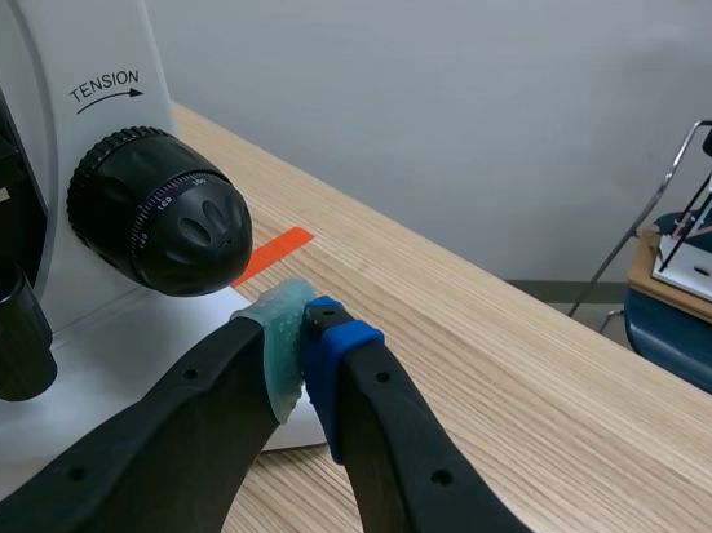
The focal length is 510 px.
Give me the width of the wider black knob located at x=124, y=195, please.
Approximately 7.0 centimetres.
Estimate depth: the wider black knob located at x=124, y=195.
It's roughly 17.7 centimetres from the lens.
